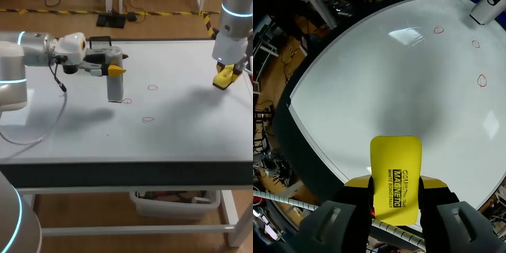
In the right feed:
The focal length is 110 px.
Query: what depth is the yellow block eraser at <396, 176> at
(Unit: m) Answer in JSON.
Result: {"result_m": 0.087}
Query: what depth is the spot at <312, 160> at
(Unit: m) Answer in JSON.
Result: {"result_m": 0.209}
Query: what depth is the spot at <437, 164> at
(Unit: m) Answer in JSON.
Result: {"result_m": 0.169}
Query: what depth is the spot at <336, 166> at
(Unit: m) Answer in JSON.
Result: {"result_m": 0.198}
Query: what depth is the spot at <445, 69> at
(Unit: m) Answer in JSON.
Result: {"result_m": 0.160}
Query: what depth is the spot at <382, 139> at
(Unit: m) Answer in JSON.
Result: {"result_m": 0.091}
